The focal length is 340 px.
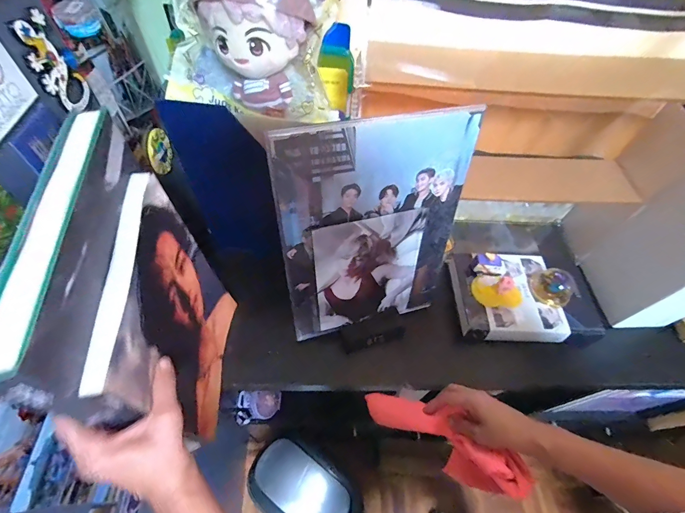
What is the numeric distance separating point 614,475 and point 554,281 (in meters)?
0.310

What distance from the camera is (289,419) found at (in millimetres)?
970

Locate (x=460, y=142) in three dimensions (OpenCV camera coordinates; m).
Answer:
(0.137, -0.133, 0.391)

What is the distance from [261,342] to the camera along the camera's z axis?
79.8 cm

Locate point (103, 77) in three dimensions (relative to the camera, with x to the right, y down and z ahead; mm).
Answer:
(-270, -202, 379)

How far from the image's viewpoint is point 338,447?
99.9 centimetres

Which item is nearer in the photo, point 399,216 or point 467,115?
point 467,115

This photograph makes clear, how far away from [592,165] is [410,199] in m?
0.390

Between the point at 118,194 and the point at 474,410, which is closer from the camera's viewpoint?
the point at 118,194

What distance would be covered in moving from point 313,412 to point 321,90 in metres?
0.900

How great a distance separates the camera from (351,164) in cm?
36.8

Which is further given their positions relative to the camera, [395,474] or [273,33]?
[395,474]

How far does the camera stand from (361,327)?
1.825ft

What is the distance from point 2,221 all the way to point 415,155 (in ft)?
1.250

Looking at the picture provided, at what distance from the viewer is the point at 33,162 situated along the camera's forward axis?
284 mm

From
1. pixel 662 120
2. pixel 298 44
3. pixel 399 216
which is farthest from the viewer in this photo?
pixel 662 120

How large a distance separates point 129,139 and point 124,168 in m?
0.121

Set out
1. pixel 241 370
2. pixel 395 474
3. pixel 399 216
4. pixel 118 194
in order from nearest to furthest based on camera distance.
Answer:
pixel 118 194, pixel 399 216, pixel 241 370, pixel 395 474

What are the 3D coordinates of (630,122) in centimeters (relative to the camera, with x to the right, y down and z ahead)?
(48.9, -22.8, 56.9)

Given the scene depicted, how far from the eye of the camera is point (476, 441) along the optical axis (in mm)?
435

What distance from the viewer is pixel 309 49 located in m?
0.380

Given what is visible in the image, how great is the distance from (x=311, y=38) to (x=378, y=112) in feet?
0.418

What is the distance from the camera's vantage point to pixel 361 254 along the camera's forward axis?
0.457 metres
